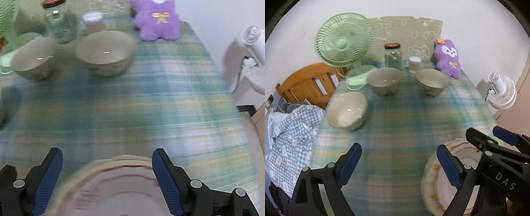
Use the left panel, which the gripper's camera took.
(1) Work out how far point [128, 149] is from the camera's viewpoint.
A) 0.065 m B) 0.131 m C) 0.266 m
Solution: C
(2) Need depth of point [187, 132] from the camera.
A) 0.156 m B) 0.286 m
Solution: B
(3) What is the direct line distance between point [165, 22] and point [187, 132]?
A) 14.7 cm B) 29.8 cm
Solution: B
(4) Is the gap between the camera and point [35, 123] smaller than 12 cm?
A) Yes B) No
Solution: B
